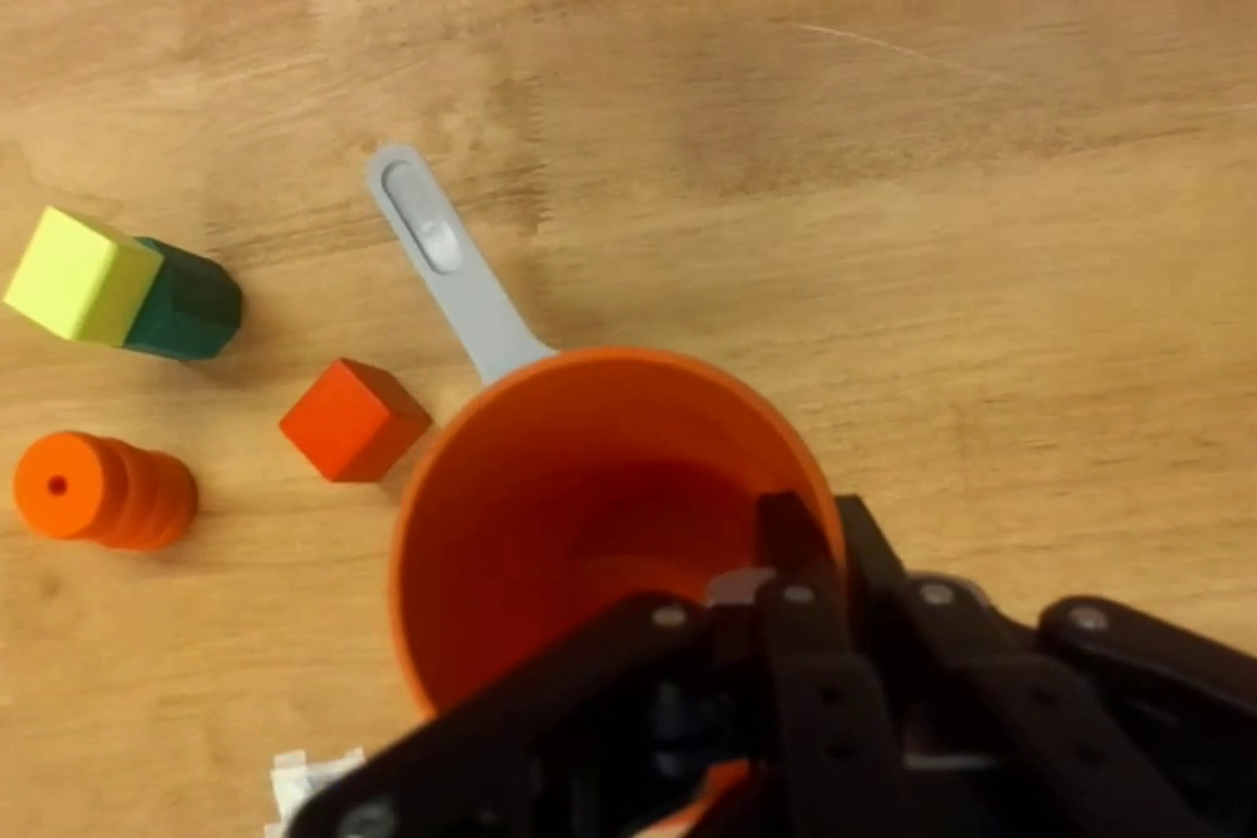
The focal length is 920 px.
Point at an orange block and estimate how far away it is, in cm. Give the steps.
Position in the image: (355, 420)
Edges: (314, 466), (396, 379)
Span in the image = √((396 − 314)² + (466 − 379)²) = 120 px
True span ≈ 4.1 cm
Distance = focal length × true span / span in the image = 920 × 4.1 / 120 = 31.4 cm
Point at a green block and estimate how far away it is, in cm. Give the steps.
Position in the image: (186, 304)
Edges: (177, 358), (193, 253)
Span in the image = √((193 − 177)² + (358 − 253)²) = 106 px
True span ≈ 3.8 cm
Distance = focal length × true span / span in the image = 920 × 3.8 / 106 = 33.0 cm
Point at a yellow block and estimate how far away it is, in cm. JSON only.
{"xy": [81, 277], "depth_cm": 28.2}
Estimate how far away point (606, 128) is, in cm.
32.4
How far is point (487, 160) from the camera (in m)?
0.331
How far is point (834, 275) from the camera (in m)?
0.308
